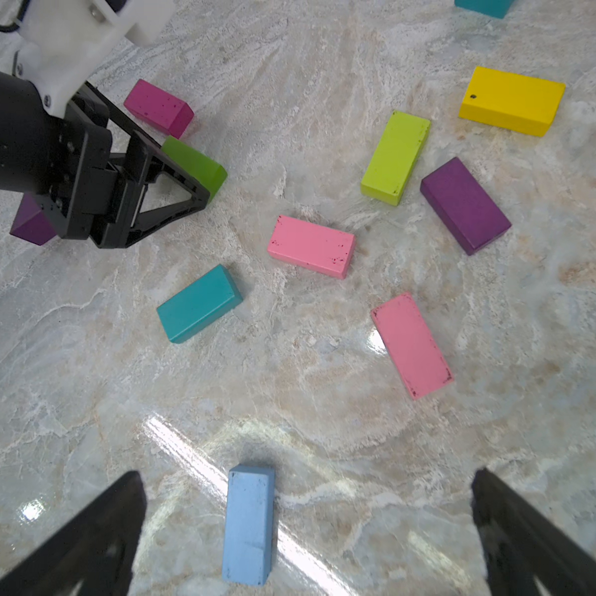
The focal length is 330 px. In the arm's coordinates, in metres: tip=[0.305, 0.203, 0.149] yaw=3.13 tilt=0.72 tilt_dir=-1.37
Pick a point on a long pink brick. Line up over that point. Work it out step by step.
Long pink brick: at (418, 361)
Spot straight below the gripper: (351, 429)
Gap right in the image ~ 0.045 m
Gap up in the image ~ 0.042 m
Image right, in the arm's axes = (cos(yaw), sin(yaw)) = (cos(3.13), sin(3.13)) = (-1.000, 0.012)
Image up, in the arm's axes = (-sin(yaw), cos(yaw)) = (-0.012, -1.000)
Move = gap right * image right + gap up * image up = 0.045 * (-1.000, 0.012) + 0.042 * (-0.012, -1.000) = (-0.046, -0.041) m
Target = tip + move = (0.305, 0.203) + (-0.046, -0.041) = (0.259, 0.162) m
Distance to move = sqrt((-0.046)**2 + (-0.041)**2) = 0.062 m
Lined up already (within 0.02 m)? 0.062 >= 0.02, so no
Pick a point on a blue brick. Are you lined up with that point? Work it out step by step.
Blue brick: at (210, 296)
Spot straight below the gripper: (351, 429)
Gap right in the image ~ -0.104 m
Gap up in the image ~ 0.087 m
Image right, in the arm's axes = (cos(yaw), sin(yaw)) = (cos(3.13), sin(3.13)) = (-1.000, 0.012)
Image up, in the arm's axes = (-sin(yaw), cos(yaw)) = (-0.012, -1.000)
Move = gap right * image right + gap up * image up = -0.104 * (-1.000, 0.012) + 0.087 * (-0.012, -1.000) = (0.103, -0.088) m
Target = tip + move = (0.305, 0.203) + (0.103, -0.088) = (0.408, 0.115) m
Distance to move = sqrt(0.103**2 + (-0.088)**2) = 0.135 m
Lined up (within 0.02 m)? 0.135 >= 0.02, so no
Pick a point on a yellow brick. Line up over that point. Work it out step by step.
Yellow brick: at (508, 100)
Spot straight below the gripper: (351, 429)
Gap right in the image ~ 0.115 m
Gap up in the image ~ 0.210 m
Image right, in the arm's axes = (cos(yaw), sin(yaw)) = (cos(3.13), sin(3.13)) = (-1.000, 0.012)
Image up, in the arm's axes = (-sin(yaw), cos(yaw)) = (-0.012, -1.000)
Move = gap right * image right + gap up * image up = 0.115 * (-1.000, 0.012) + 0.210 * (-0.012, -1.000) = (-0.118, -0.209) m
Target = tip + move = (0.305, 0.203) + (-0.118, -0.209) = (0.187, -0.006) m
Distance to move = sqrt((-0.118)**2 + (-0.209)**2) = 0.240 m
Lined up already (within 0.02 m)? 0.240 >= 0.02, so no
